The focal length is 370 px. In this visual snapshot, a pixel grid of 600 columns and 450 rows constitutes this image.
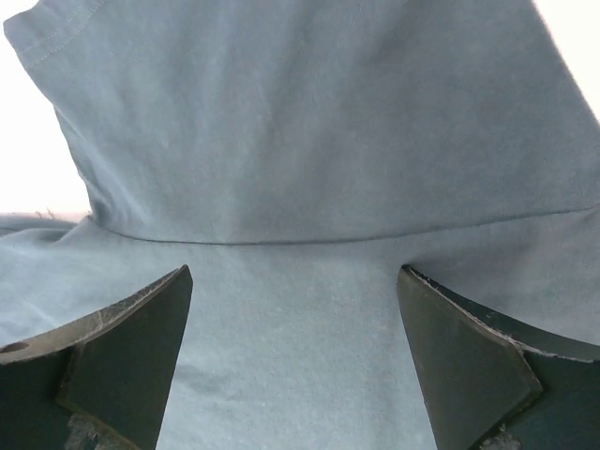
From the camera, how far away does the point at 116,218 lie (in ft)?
0.653

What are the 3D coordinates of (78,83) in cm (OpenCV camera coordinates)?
(-11.0, -7.1, 18.2)

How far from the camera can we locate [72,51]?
179mm

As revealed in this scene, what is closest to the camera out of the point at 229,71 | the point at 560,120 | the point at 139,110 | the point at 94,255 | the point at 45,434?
the point at 45,434

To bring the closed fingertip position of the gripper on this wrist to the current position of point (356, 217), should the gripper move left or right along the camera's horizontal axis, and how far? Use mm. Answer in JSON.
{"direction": "right", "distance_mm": 26}

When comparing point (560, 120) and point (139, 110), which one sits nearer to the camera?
point (560, 120)

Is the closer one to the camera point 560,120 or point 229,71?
point 560,120

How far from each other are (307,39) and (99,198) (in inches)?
5.53

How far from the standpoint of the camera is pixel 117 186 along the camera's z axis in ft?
0.624

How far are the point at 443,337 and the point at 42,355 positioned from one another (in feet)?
0.316

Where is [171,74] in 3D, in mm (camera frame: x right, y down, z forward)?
(-57, -67, 162)

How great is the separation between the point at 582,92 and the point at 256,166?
11.7cm

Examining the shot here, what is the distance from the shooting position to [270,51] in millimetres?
142

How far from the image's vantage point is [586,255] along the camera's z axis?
0.411 ft

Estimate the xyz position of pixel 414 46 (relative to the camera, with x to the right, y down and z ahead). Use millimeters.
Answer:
(40, -62, 126)

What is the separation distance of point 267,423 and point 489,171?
171 mm

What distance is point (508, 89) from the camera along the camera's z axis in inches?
4.78

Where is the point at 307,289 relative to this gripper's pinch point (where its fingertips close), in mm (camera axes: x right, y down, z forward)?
(6, 9, 22)

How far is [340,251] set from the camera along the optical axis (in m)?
0.160

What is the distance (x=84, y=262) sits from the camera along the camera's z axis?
0.215 m

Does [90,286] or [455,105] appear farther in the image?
[90,286]

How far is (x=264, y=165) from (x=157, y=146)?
0.058 m

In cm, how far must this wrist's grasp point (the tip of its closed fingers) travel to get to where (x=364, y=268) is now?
3.2

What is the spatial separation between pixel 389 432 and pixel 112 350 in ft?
0.481

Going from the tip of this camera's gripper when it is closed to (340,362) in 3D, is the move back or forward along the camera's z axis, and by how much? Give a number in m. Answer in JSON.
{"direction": "forward", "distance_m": 0.026}

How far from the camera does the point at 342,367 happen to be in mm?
175

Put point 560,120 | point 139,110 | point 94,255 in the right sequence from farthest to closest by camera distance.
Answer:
1. point 94,255
2. point 139,110
3. point 560,120
